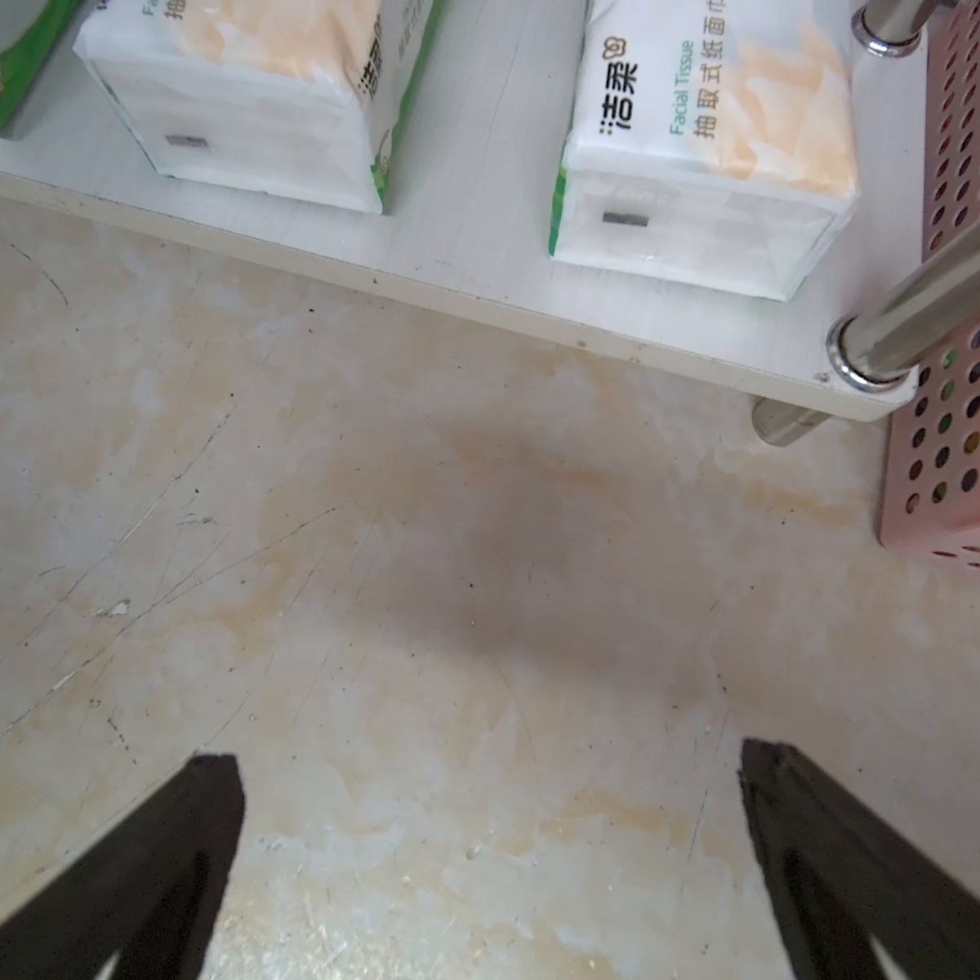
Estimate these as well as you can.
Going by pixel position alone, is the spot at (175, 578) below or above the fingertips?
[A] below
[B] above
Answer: B
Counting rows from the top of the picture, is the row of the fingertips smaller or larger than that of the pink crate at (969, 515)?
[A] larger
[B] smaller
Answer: A
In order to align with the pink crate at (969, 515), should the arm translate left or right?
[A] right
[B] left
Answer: A
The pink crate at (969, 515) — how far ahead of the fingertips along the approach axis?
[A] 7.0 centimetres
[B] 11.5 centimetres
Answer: B
